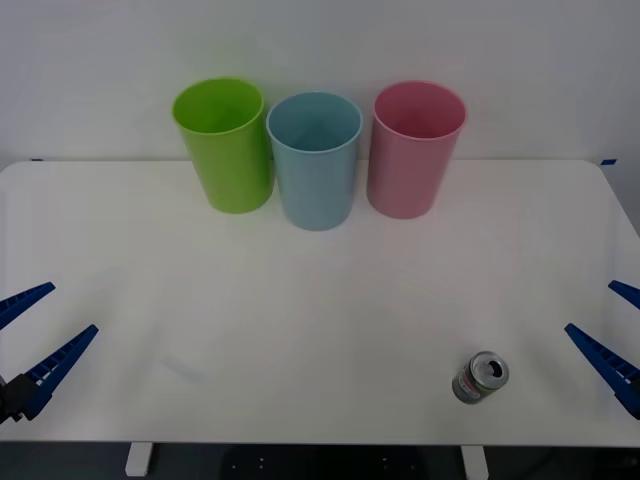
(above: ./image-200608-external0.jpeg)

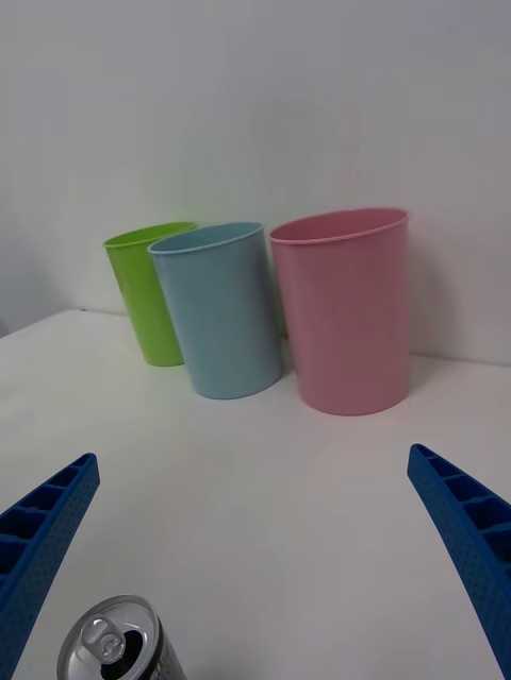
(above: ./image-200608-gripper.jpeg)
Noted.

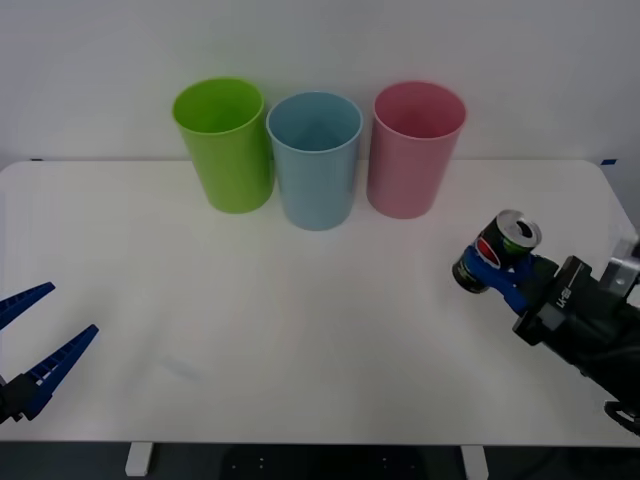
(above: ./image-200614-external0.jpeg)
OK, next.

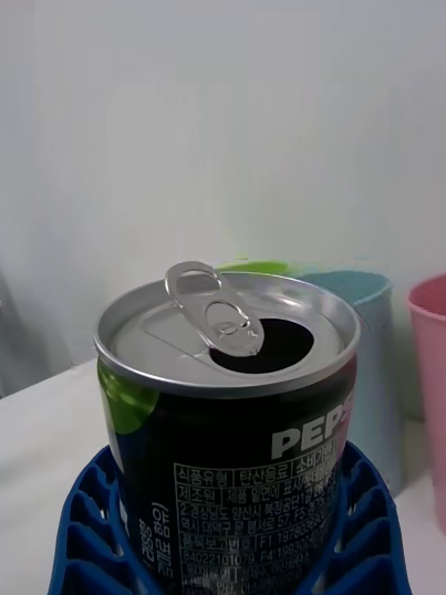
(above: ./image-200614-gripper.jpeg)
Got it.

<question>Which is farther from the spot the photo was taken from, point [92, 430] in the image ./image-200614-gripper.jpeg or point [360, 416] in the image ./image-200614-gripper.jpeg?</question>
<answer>Point [92, 430] in the image ./image-200614-gripper.jpeg is more distant.</answer>
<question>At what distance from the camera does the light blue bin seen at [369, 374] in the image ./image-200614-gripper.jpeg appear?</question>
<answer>Approximately 41.2 cm.</answer>
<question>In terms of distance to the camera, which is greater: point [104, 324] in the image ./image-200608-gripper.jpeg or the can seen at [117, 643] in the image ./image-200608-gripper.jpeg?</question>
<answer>Point [104, 324] in the image ./image-200608-gripper.jpeg.</answer>
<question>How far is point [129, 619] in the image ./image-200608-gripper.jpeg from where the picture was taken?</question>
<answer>Looks like 22.1 cm.</answer>
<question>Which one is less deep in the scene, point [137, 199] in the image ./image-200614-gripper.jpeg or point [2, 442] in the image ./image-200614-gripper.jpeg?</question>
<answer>Point [2, 442] in the image ./image-200614-gripper.jpeg is nearer.</answer>
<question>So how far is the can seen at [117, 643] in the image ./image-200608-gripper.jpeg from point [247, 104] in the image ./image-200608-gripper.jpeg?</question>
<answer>That's roughly 63.3 cm.</answer>
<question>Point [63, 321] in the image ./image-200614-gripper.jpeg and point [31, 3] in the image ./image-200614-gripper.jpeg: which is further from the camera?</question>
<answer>Point [63, 321] in the image ./image-200614-gripper.jpeg is farther.</answer>
